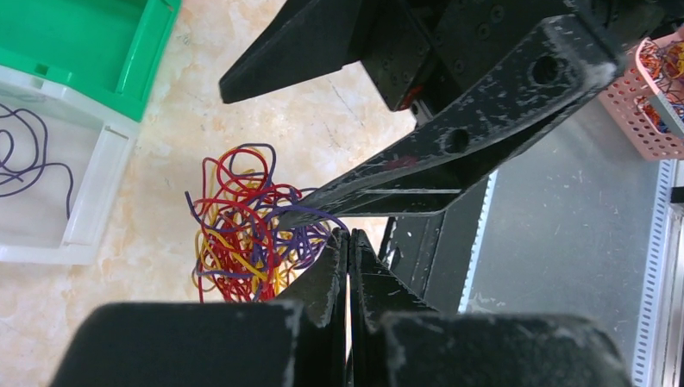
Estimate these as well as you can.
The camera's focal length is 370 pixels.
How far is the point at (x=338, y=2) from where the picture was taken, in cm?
About 15.8 cm
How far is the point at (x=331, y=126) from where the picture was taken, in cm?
About 41.2 cm
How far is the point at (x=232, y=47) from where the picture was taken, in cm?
About 37.7 cm
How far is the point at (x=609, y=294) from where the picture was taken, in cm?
About 55.9 cm
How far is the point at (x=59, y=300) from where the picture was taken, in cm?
About 31.0 cm
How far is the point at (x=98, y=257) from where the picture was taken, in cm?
About 32.2 cm
